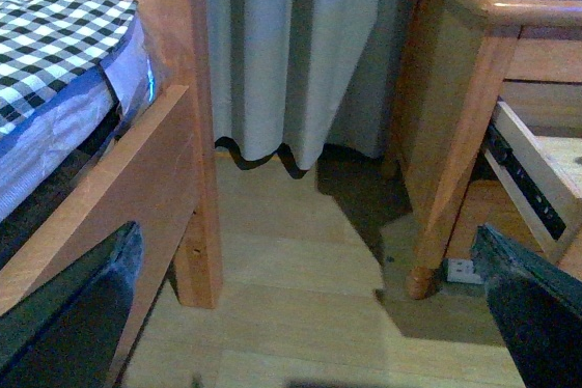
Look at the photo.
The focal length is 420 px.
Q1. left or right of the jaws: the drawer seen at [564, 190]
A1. right

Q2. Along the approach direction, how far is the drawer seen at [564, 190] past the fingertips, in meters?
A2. about 0.208 m

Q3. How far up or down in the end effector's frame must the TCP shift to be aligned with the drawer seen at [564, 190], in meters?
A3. down by 0.133 m

